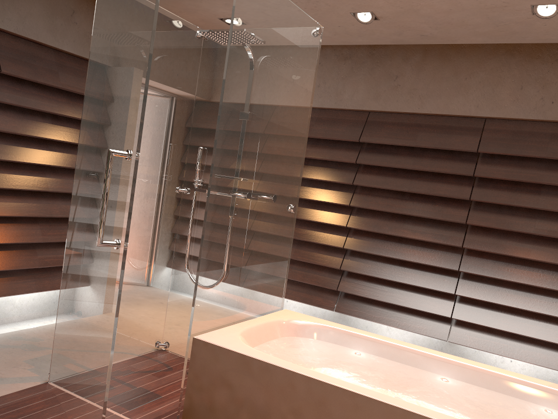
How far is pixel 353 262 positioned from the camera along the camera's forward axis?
181 inches

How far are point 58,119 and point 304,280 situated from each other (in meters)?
2.48

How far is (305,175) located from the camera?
15.8 feet

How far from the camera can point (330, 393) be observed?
204 centimetres

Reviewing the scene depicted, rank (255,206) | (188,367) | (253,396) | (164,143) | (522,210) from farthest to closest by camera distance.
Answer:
(522,210) > (164,143) > (255,206) > (188,367) > (253,396)

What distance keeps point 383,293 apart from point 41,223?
280cm

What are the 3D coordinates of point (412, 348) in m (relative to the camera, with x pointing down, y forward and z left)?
(0.72, 2.71, -0.69)

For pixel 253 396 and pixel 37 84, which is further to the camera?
pixel 37 84

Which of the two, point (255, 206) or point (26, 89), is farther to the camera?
point (26, 89)

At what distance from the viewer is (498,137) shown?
4076 mm

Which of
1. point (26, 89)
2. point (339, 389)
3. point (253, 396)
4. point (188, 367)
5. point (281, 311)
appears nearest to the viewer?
point (339, 389)

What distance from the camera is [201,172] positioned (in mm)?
3469

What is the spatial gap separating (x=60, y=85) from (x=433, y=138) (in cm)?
293

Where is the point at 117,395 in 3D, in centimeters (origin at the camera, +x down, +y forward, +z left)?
(100, 279, 87)

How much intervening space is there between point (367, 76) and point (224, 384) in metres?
3.20

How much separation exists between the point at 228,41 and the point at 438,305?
288cm

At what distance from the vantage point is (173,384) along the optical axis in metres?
3.04

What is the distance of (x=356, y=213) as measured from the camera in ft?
15.1

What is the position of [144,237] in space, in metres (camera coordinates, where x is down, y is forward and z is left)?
(0.18, 3.29, 0.85)

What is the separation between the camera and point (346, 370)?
247cm

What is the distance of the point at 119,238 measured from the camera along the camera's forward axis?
2.12 meters

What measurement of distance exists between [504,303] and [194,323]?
2.63m

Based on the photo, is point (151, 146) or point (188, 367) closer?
point (188, 367)
